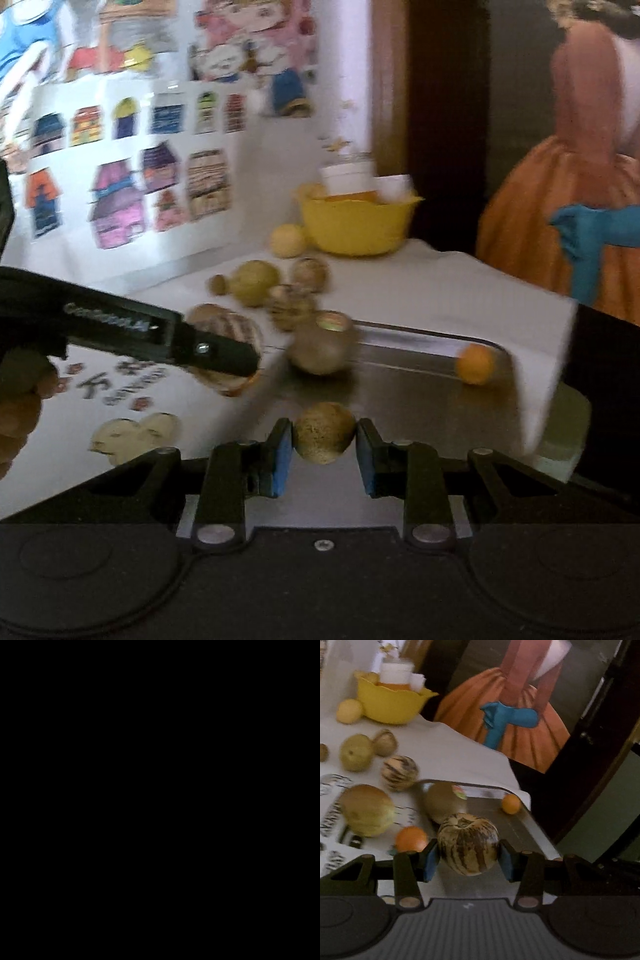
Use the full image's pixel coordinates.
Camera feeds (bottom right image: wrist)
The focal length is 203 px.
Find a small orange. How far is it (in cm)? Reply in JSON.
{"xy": [511, 804], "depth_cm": 33.1}
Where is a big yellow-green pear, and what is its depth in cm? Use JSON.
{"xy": [366, 814], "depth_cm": 16.8}
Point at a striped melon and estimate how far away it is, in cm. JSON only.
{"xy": [468, 843], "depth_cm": 12.5}
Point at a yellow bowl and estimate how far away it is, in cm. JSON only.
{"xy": [391, 702], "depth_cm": 37.4}
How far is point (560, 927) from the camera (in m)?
0.04
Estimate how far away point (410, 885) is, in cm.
7.0
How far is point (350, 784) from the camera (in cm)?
24.1
